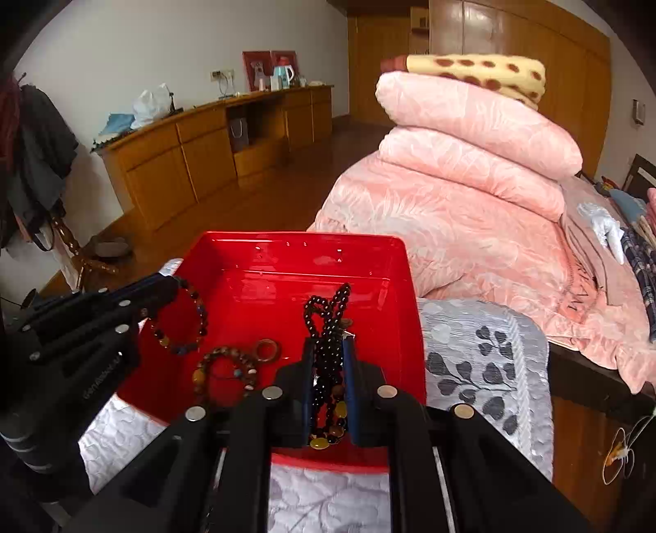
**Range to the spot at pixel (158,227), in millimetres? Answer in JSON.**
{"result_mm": 1250}

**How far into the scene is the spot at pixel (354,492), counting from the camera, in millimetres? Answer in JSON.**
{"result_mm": 150}

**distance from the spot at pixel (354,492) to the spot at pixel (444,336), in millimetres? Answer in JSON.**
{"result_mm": 184}

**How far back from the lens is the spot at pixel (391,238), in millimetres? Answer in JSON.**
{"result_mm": 269}

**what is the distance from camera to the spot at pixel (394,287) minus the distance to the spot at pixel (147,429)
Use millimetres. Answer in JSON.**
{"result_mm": 116}

